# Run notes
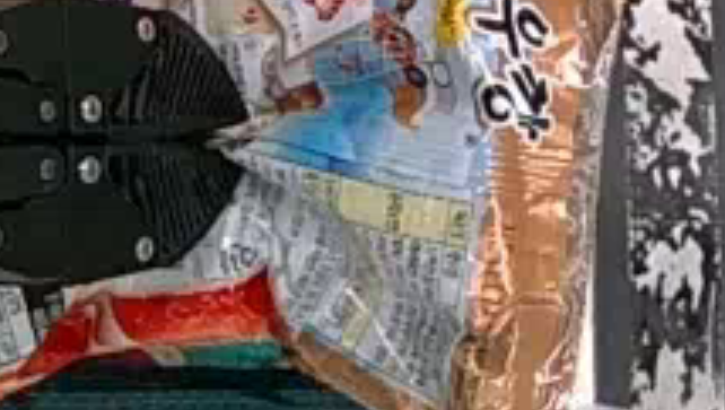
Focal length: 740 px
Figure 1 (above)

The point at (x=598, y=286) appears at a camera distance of 1.7 meters.
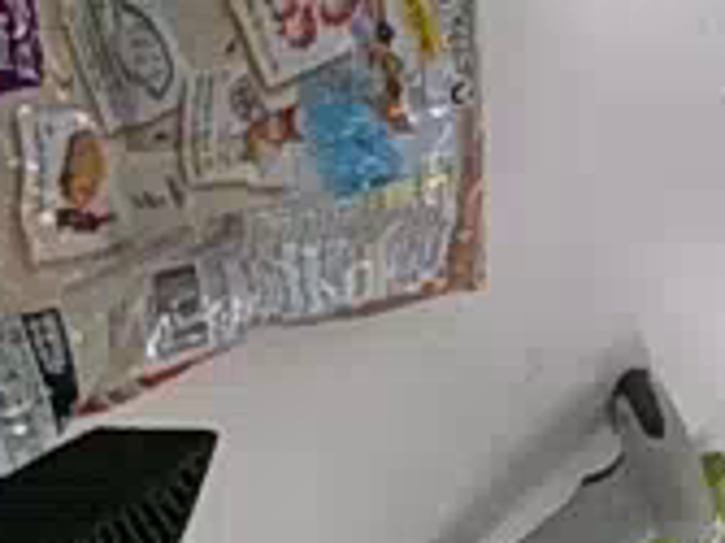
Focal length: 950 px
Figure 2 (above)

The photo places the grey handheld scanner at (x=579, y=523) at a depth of 0.5 meters.
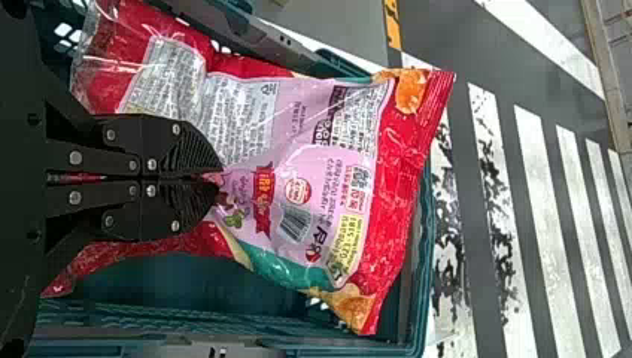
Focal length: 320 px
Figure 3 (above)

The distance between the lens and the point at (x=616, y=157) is 4.5 meters.
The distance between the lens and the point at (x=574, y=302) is 2.7 meters.
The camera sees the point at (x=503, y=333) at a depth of 2.0 meters.
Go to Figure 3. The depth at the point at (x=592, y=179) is 3.7 meters.
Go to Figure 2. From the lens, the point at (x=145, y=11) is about 0.3 meters away.
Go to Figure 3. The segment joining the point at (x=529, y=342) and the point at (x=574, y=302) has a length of 0.9 meters.
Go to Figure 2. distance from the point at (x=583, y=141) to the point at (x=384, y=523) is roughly 0.2 meters
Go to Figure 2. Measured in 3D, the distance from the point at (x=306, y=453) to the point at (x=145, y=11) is 0.2 meters.
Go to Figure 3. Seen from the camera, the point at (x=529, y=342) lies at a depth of 2.2 meters.
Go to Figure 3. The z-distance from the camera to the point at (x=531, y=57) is 3.2 meters.
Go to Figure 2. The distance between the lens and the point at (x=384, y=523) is 0.5 meters.
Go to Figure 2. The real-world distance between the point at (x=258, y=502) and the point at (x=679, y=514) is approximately 0.2 meters.
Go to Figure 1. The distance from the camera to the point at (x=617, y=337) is 1.7 meters.
